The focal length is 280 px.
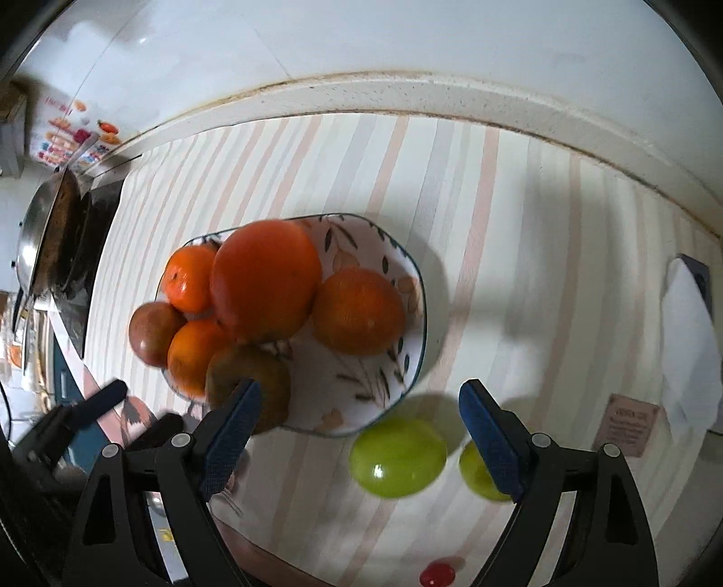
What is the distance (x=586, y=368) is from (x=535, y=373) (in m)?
0.045

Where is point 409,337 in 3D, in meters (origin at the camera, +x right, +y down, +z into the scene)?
(0.030, 0.019, 0.172)

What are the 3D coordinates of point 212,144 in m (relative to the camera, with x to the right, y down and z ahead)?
(-0.201, -0.221, 0.295)

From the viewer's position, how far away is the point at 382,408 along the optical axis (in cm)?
16.7

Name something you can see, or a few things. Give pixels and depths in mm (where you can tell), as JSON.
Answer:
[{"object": "white cloth", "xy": [692, 351]}, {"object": "big red-orange tomato", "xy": [264, 277], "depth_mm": 150}, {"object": "small red fruit", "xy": [436, 573]}, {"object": "leaf-patterned plate", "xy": [362, 407], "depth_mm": 179}, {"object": "dark stove", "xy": [96, 233]}]

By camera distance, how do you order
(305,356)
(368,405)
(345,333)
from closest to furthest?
(345,333), (368,405), (305,356)

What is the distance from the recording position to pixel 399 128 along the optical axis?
21.8 cm

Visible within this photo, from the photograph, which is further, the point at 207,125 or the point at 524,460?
the point at 207,125

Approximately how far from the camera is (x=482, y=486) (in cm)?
13.2

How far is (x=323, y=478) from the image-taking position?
0.197 m

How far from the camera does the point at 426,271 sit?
0.197 meters

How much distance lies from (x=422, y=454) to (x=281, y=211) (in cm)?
22.7

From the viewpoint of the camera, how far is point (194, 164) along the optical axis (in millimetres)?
300

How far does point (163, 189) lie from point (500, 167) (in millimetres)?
436

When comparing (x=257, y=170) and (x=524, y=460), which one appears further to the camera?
(x=257, y=170)

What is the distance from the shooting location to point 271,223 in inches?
6.41

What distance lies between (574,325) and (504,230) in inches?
3.47

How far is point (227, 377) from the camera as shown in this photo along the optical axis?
0.146m
